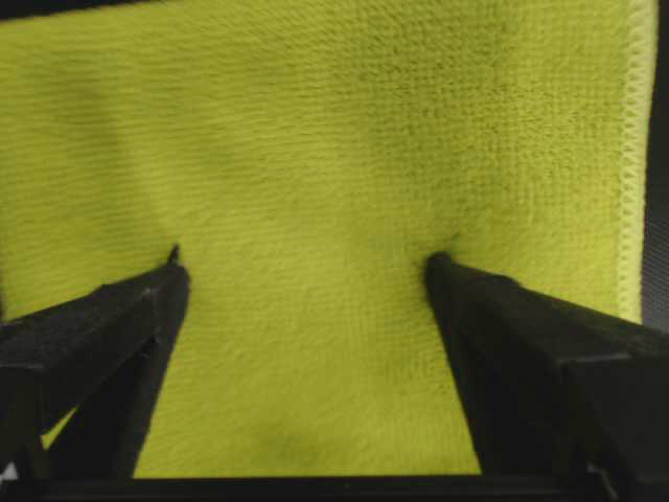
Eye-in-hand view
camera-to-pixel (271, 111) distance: 13.2 centimetres
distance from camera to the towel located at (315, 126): 13.3 centimetres
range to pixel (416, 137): 13.3 centimetres
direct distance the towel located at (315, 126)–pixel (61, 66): 5.1 centimetres
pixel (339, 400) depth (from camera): 15.1 centimetres
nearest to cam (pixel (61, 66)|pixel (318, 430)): pixel (61, 66)
